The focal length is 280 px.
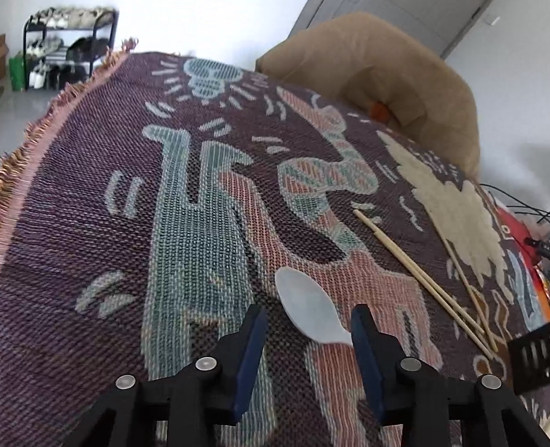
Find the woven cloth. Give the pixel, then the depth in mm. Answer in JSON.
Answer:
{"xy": [125, 242], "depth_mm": 146}

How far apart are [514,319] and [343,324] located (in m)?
0.295

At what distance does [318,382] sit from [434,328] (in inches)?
4.78

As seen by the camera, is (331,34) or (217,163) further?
(331,34)

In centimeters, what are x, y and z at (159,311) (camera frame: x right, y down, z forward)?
(-6.2, 4.5, 13.2)

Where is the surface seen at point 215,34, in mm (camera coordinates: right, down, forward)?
(-361, -1045, 1256)

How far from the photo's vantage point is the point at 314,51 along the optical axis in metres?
0.494

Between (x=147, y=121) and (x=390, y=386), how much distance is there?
0.809ft

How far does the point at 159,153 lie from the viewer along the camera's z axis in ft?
0.639

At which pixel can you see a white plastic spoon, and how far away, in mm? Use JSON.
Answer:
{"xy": [311, 307], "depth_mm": 157}

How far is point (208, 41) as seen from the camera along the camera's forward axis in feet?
4.214

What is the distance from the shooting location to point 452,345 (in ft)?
0.614

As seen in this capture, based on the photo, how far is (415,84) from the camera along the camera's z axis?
1.719 feet

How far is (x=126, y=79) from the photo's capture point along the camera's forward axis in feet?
0.776

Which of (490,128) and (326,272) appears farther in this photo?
(490,128)

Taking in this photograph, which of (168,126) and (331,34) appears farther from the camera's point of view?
(331,34)

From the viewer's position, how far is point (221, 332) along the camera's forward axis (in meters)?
0.138

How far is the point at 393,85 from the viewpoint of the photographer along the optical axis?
536mm

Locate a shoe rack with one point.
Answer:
(66,49)

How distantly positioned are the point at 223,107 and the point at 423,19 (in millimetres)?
1576
